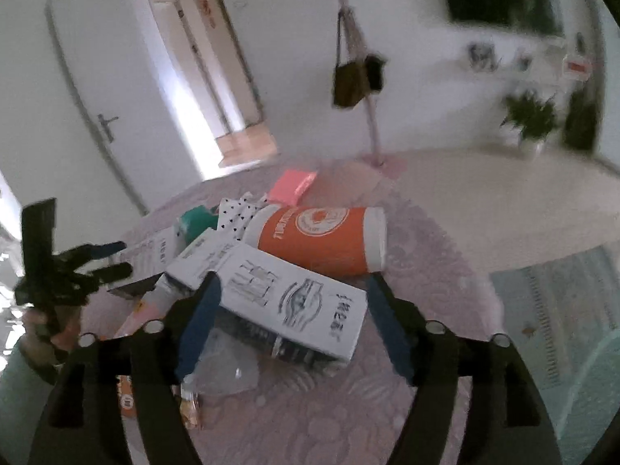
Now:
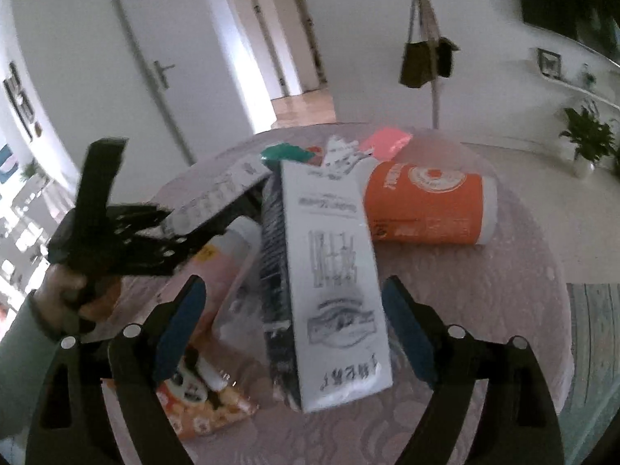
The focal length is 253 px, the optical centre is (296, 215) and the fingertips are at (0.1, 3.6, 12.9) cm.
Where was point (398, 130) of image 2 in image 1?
[303, 170]
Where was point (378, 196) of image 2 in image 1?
[269, 247]
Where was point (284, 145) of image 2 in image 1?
[197, 206]
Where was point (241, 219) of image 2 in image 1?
[162, 278]
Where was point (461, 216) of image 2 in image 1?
[344, 252]
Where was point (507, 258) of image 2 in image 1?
[410, 277]
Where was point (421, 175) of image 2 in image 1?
[306, 220]
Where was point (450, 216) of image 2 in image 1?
[334, 255]
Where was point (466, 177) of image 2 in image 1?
[349, 214]
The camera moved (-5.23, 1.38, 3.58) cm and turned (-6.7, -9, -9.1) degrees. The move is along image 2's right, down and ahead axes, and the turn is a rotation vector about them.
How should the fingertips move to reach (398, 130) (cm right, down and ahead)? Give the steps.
Same point in image 1: (303, 170)
Lens distortion: too large to triangulate
Depth ≈ 27.5 cm
Right of the camera ≈ 12.4 cm
Down from the camera ≈ -10.2 cm
From the fingertips = (right, down, depth) − fingertips = (12.4, -10.2, 27.5) − (0.1, 3.6, 12.9) = (12.3, -13.8, 14.6) cm
Between the fingers? no
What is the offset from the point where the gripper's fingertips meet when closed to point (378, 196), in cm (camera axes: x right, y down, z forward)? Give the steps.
Same point in image 1: (269, 247)
Lens distortion: small
Corrected for the turn = (269, 247) rotated by (6.7, 9, 9.1) degrees = (306, 216)
Parallax in x = 306 − 378 = -72 px
Pixels from centre = 306 − 296 = 10 px
Depth = (focal length × move right − pixels from centre × move ahead) / parallax = (253 × (-5.23) − 10 × 3.58) / (-72) = (-1323.19 − 35.8) / (-72) = -1358.99 / (-72) = 18.9 cm
Right of the camera ≈ 6.3 cm
Down from the camera ≈ -1.4 cm
From the fingertips = (right, down, depth) − fingertips = (6.3, -1.4, 18.9) − (0.1, 3.6, 12.9) = (6.2, -5.0, 6.0) cm
Between the fingers? no
